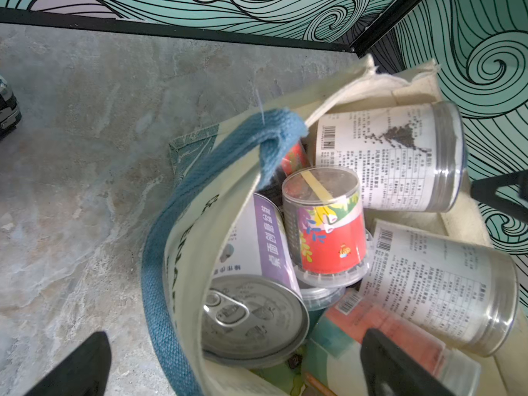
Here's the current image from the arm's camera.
Would moving the gripper 20 millimetres in its pointing direction leave it still before the silver pull-tab lid at (251, 320)? Yes
Would moving the gripper 100 millimetres in its pointing direction leave it still before the red-labelled jar at (326, 231)? No
Does the red-labelled jar at (326, 231) appear on the left or right relative to the tool tip? Right
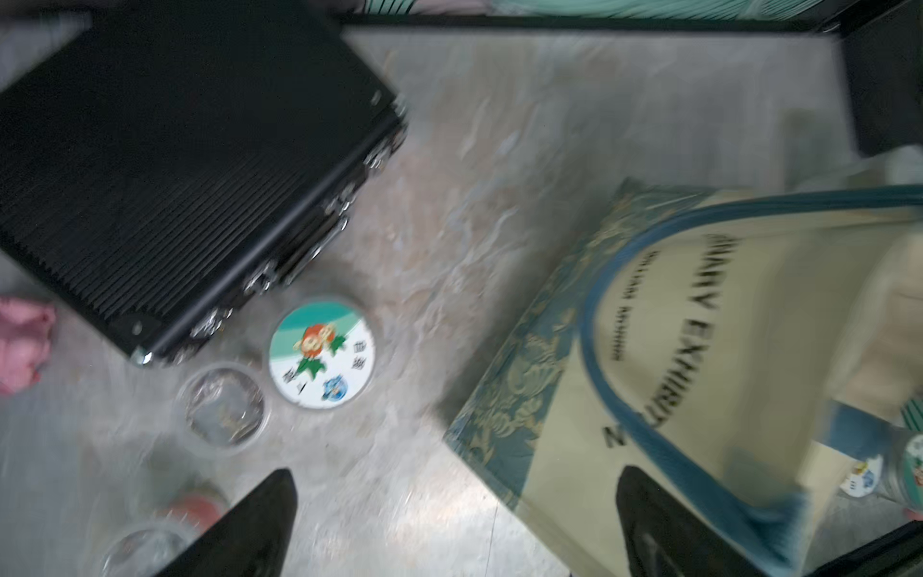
Would moving the gripper 300 millimetres in its pointing direction leave it still before the flat black hard case at (175, 175)? No
Would moving the gripper 40 millimetres in its pointing direction leave it still before the bag at (700, 349)? Yes
Does the flat black hard case at (175, 175) appear on the left or right relative to the tool tip? Left
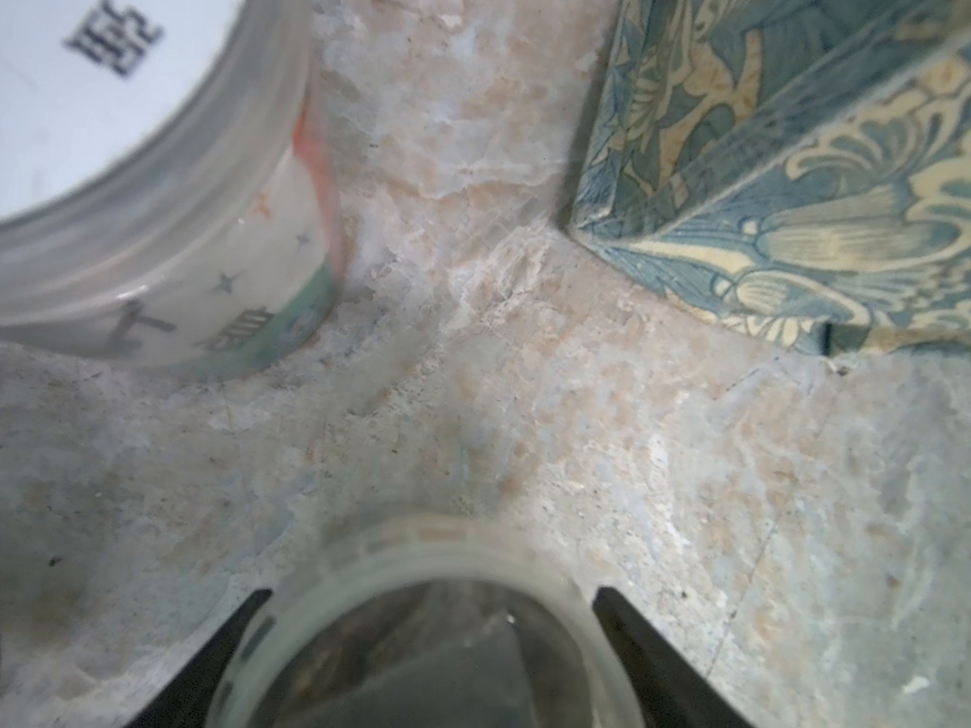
Does the carrot-label jar at (47, 156) appear on the left or right relative to the tool tip? Left
